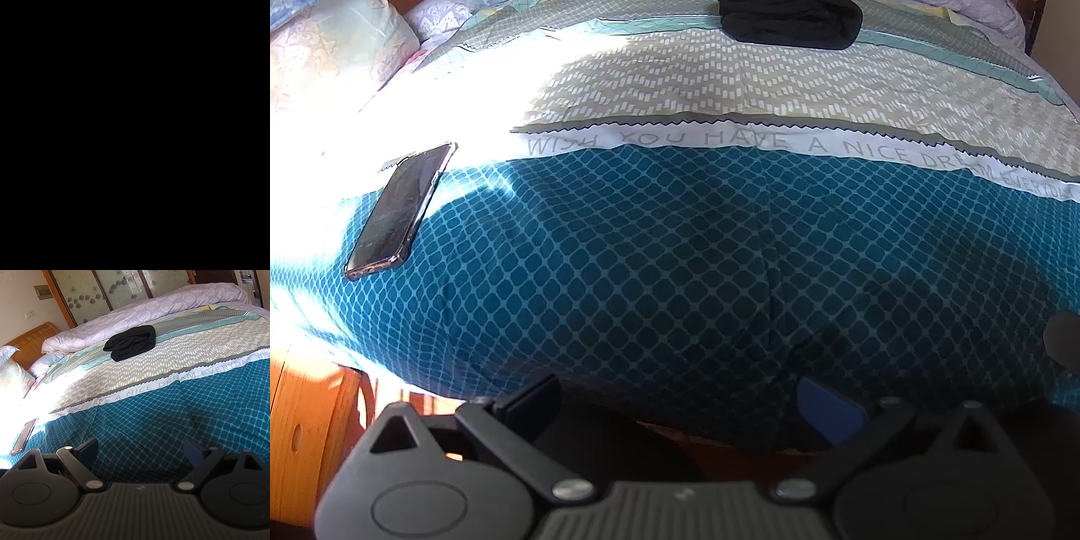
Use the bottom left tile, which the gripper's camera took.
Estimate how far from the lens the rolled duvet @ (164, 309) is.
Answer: Close to 95.9 cm.
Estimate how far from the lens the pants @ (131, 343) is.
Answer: Close to 55.4 cm.
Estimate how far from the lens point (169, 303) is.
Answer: Close to 94.0 cm.
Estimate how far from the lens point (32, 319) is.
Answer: Close to 142.3 cm.
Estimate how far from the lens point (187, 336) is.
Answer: Close to 53.2 cm.
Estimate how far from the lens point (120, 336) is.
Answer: Close to 58.4 cm.
